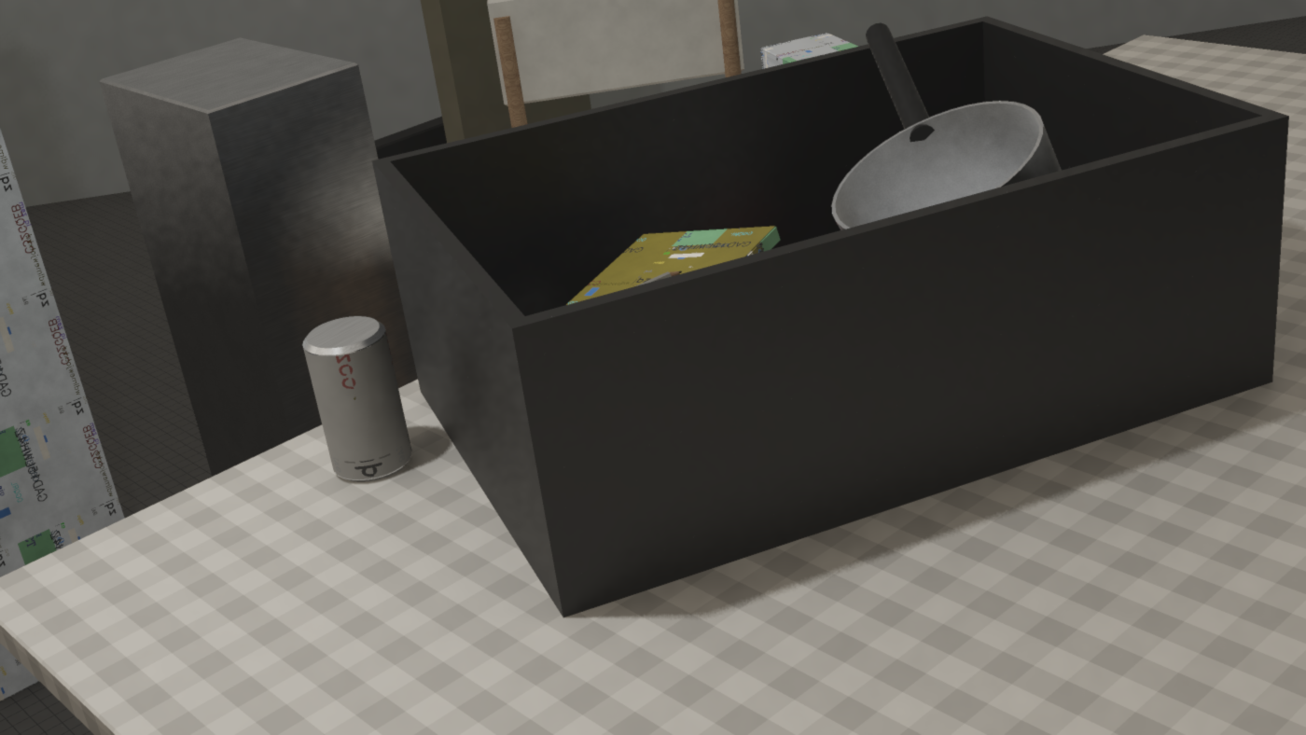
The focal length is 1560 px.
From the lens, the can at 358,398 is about 124 cm away.
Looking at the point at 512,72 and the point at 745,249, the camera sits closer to the point at 745,249.
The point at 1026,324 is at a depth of 112 cm.
